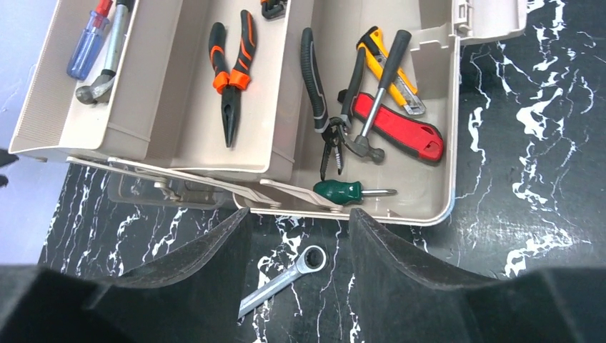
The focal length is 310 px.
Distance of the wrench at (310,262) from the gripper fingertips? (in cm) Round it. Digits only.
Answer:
26
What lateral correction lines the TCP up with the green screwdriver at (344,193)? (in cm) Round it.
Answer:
right: 5
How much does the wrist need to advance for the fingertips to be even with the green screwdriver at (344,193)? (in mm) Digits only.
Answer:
134
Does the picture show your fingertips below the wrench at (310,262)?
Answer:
no
